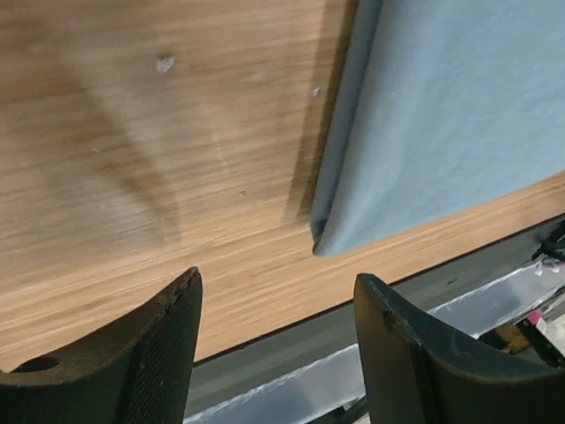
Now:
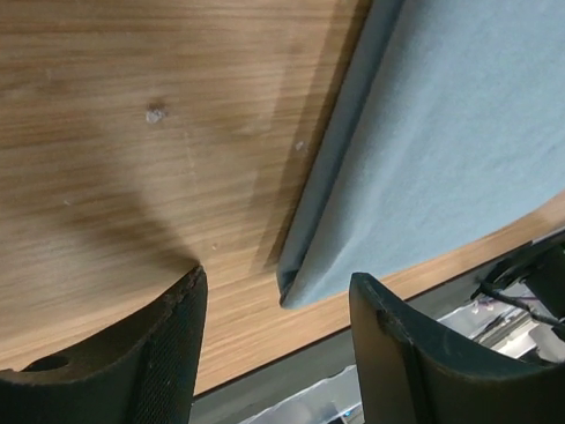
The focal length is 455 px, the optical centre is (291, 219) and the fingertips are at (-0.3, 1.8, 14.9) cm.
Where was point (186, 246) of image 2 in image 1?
[214, 193]
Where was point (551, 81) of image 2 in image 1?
out of view
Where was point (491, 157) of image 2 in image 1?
[526, 98]
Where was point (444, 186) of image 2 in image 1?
[473, 131]
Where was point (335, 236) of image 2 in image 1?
[359, 183]
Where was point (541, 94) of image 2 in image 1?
out of view
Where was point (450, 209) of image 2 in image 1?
[483, 155]
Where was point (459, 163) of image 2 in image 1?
[488, 105]
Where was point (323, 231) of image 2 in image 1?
[347, 179]
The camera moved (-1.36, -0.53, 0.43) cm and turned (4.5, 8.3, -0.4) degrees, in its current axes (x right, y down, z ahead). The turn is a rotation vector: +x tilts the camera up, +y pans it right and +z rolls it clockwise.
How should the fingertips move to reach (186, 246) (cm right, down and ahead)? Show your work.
Same point in image 1: (214, 193)
Lens distortion: small
Without the rotation = (214, 193) rotated by (-4.5, -8.3, 0.4) degrees = (144, 228)
Shift in x = 144 - 186 = -42 px
Pixels from centre = 144 - 291 = -147 px
Depth = (focal length * move right - pixels from centre * move ahead) / shift = (455 * (-1.36) - (-147) * 0.43) / (-42) = (-618.8 - (-63.21)) / (-42) = -555.59 / (-42) = 13.2 cm
Right of the camera = (x - centre x) * depth / focal length = (186 - 291) * 13.2 / 455 = -3.0 cm
Down from the camera = (y - centre y) * depth / focal length = (246 - 219) * 13.2 / 455 = 0.8 cm
Offset = (right, down, depth) - fingertips = (-3.0, 0.8, 13.2) - (-0.3, 1.8, 14.9) = (-2.7, -1.0, -1.7) cm
Would closing now pinch that exact spot? no
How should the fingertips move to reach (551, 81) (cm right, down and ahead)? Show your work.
Same point in image 1: out of view, so can't triangulate
Depth ≈ 13.4 cm
Right of the camera = (x - centre x) * depth / focal length = (551 - 291) * 13.4 / 455 = 7.7 cm
Down from the camera = (y - centre y) * depth / focal length = (81 - 219) * 13.4 / 455 = -4.1 cm
Offset = (right, down, depth) - fingertips = (7.7, -4.1, 13.4) - (-0.3, 1.8, 14.9) = (8.0, -5.9, -1.5) cm
Would closing now pinch that exact spot? no
